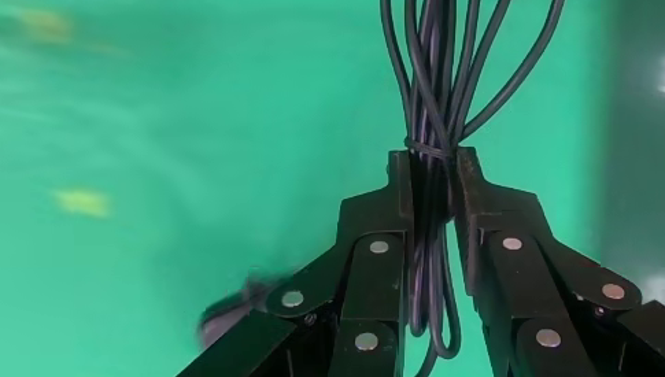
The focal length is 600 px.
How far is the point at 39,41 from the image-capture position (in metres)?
0.253

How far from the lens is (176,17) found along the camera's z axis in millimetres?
271

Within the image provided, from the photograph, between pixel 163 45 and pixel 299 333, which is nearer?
pixel 299 333

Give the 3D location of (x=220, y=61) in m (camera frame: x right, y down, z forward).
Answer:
(-0.052, -0.060, 0.284)

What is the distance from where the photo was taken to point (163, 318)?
12.05 inches

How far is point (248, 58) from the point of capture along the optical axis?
0.289 meters

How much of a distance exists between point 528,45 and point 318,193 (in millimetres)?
151

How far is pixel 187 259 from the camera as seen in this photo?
0.994 feet

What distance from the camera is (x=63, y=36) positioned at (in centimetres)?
25.6

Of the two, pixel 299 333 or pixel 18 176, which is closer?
pixel 299 333

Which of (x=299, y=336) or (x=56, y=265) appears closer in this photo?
(x=299, y=336)

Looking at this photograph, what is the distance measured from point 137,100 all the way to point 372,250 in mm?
194

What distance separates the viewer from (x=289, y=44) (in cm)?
29.6

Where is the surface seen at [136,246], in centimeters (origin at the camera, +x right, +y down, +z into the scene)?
(-9.0, 2.7, 29.1)

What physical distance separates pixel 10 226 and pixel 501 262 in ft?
0.762

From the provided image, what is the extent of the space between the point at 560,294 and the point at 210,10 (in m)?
0.226

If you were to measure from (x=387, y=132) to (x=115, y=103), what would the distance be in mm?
139

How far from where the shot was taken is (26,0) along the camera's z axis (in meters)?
0.248

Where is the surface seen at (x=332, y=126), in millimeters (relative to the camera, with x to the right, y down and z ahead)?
(1, -33, 317)

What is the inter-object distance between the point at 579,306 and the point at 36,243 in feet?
0.801

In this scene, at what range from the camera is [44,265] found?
0.277 metres
